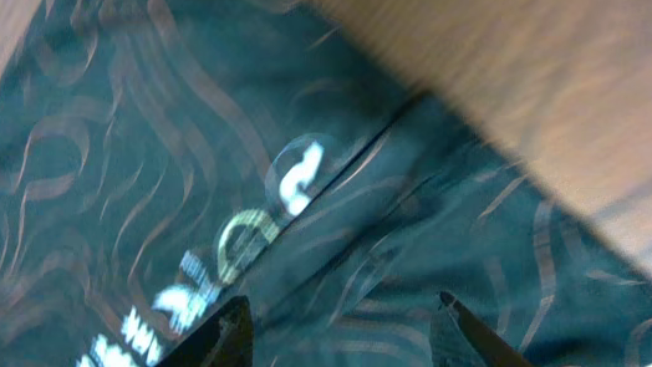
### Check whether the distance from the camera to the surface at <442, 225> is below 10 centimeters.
no

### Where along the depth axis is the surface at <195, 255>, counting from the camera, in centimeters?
around 23.7 centimeters

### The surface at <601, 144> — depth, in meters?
around 0.171 meters

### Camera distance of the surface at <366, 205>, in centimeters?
around 20.4 centimeters

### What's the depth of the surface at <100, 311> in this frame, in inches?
around 10.3 inches

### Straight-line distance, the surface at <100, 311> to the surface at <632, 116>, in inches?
around 12.3 inches

